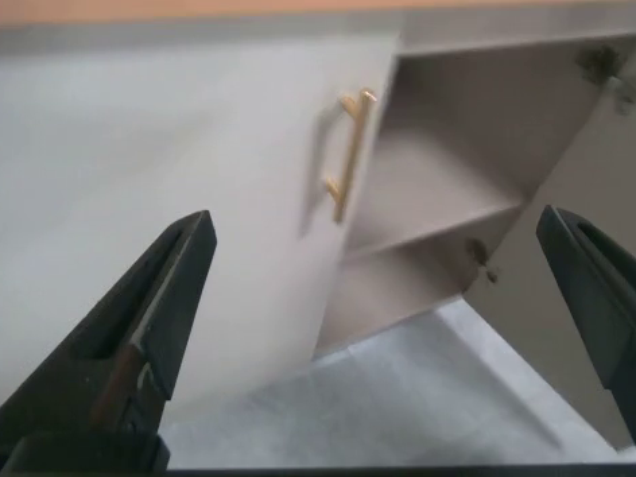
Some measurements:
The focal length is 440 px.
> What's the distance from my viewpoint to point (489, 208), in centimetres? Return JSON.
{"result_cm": 68.5}
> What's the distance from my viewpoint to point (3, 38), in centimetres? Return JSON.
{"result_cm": 19.6}
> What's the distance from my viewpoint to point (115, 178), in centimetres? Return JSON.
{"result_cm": 27.8}
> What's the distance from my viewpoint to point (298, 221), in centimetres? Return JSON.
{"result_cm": 40.9}
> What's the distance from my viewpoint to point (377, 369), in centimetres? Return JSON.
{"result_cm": 90.1}
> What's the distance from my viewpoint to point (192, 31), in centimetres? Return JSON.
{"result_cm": 23.0}
